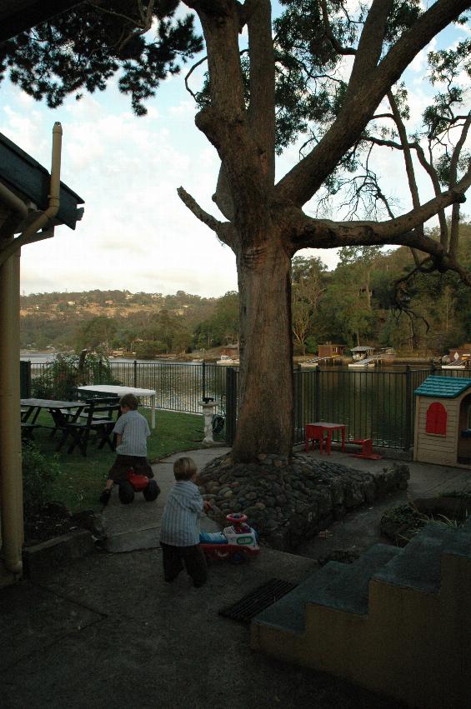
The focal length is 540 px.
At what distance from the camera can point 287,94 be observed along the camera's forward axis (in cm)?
1210

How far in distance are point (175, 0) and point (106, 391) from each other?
8.01 m

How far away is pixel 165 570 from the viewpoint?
4453mm

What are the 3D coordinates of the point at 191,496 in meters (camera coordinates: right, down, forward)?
(-0.36, 1.17, 4.44)

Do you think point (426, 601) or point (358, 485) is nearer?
point (426, 601)

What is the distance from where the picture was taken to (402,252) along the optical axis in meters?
78.9

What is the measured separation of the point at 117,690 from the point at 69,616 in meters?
0.99

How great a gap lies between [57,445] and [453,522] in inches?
293

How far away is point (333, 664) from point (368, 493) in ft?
16.3

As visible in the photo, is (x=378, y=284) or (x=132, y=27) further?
(x=378, y=284)

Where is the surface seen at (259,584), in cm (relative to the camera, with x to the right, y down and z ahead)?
(20, 191, 449)

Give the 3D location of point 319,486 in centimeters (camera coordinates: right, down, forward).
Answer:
(112, 176, 719)

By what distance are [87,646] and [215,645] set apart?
2.71 feet

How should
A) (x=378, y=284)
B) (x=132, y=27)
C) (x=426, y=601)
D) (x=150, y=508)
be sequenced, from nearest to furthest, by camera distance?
1. (x=426, y=601)
2. (x=150, y=508)
3. (x=132, y=27)
4. (x=378, y=284)

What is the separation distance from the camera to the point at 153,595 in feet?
13.9

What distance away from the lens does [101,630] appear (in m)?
3.69

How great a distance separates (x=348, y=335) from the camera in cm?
7219

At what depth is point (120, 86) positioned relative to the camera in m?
10.9

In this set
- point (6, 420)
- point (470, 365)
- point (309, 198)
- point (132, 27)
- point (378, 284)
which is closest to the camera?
point (6, 420)

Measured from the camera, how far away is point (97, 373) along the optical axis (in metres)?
18.2

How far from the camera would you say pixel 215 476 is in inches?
288

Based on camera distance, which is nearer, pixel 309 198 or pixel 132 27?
pixel 309 198

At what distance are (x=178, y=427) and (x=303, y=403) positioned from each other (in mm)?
3208
